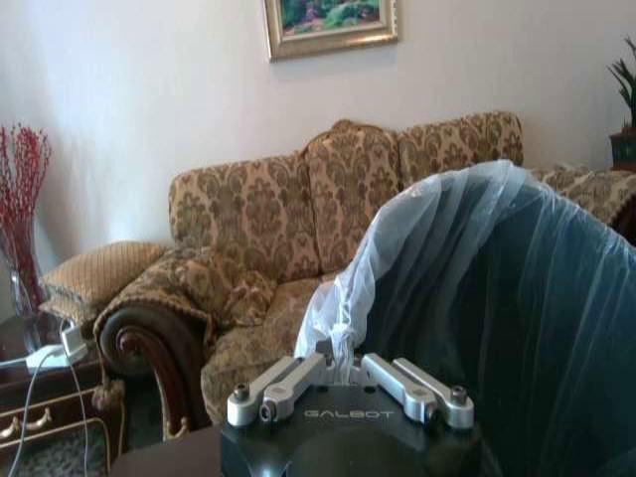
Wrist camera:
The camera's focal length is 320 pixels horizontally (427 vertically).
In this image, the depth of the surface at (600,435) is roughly 0.24 m.
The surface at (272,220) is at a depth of 1.72 m.
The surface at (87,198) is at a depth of 1.88 m.
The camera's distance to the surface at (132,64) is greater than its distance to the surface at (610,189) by 0.47 m.
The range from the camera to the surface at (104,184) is 1.88 m.
